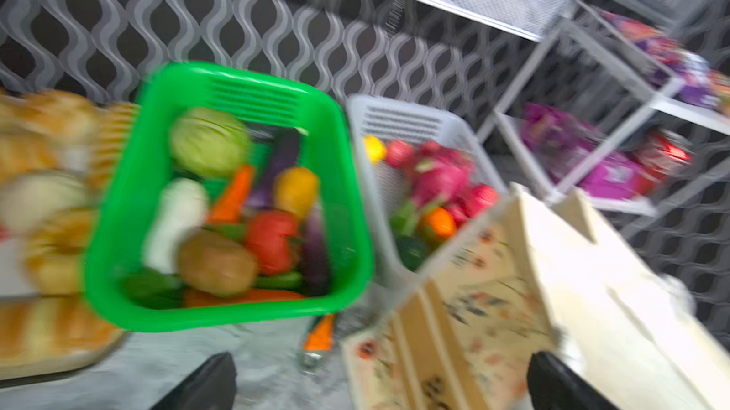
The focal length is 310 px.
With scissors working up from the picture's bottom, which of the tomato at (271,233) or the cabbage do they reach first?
the tomato
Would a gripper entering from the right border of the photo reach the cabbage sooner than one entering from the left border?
no
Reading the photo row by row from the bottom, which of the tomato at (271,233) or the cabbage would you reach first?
the tomato
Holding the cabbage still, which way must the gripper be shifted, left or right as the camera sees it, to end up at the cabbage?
left
